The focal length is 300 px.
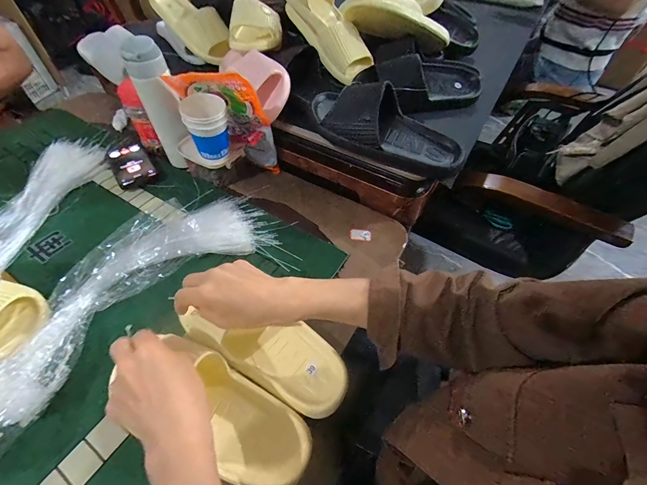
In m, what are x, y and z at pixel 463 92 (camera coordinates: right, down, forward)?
(0.278, -0.297, 0.587)

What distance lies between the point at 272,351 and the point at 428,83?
0.551m

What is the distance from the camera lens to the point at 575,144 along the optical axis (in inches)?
29.29

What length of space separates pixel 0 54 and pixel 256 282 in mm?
1096

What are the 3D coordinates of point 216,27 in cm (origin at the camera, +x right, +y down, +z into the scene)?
(-23.9, -48.2, 66.6)

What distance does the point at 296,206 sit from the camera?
57.3cm

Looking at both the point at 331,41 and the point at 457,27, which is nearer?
the point at 331,41

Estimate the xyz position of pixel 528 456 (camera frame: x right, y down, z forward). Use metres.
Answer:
(0.152, 0.159, 0.220)

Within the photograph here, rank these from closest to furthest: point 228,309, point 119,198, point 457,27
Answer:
point 228,309 → point 119,198 → point 457,27

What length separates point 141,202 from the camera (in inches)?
23.14

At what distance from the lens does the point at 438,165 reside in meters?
0.462

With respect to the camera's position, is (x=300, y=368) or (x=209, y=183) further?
(x=209, y=183)

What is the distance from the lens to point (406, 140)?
1.614 ft

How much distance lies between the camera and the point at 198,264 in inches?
18.81

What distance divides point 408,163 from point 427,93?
0.184 metres

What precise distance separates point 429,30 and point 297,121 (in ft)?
1.163

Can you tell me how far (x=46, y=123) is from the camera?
2.390 ft

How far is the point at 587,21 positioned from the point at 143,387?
5.145 ft

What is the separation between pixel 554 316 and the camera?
9.30 inches

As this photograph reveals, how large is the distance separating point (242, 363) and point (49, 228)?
1.503 feet

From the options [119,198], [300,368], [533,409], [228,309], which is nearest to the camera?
[533,409]

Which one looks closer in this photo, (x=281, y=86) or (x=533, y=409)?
(x=533, y=409)

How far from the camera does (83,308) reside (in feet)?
1.339
